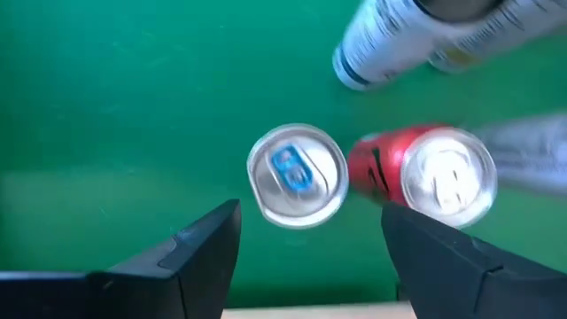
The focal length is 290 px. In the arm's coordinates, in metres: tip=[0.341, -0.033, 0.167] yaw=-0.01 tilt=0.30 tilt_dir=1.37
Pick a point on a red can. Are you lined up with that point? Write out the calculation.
Red can: at (422, 167)
Going straight down, the gripper lands at: (301, 195)
Gap right in the picture ≈ 0.069 m
Gap up in the picture ≈ 0.014 m
Picture right, in the arm's axes = (cos(yaw), sin(yaw)) = (cos(-0.01), sin(-0.01)) = (1.000, -0.010)
Picture up, in the arm's axes = (-sin(yaw), cos(yaw)) = (0.010, 1.000)
Move = gap right * picture right + gap up * picture up = 0.069 * (1.000, -0.010) + 0.014 * (0.010, 1.000) = (0.069, 0.013) m
New position = tip + move = (0.341, -0.033) + (0.069, 0.013) = (0.410, -0.020) m
Distance to move = sqrt(0.069^2 + 0.013^2) = 0.070 m
Lined up (within 0.02 m)? 0.070 >= 0.02, so no
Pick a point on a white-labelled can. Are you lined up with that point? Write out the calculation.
White-labelled can: at (394, 35)
Going straight down, the gripper lands at: (301, 195)
Gap right in the picture ≈ 0.051 m
Gap up in the picture ≈ 0.085 m
Picture right, in the arm's axes = (cos(yaw), sin(yaw)) = (cos(-0.01), sin(-0.01)) = (1.000, -0.010)
Picture up, in the arm's axes = (-sin(yaw), cos(yaw)) = (0.010, 1.000)
Move = gap right * picture right + gap up * picture up = 0.051 * (1.000, -0.010) + 0.085 * (0.010, 1.000) = (0.052, 0.084) m
New position = tip + move = (0.341, -0.033) + (0.052, 0.084) = (0.393, 0.051) m
Distance to move = sqrt(0.052^2 + 0.084^2) = 0.099 m
Lined up (within 0.02 m)? 0.099 >= 0.02, so no
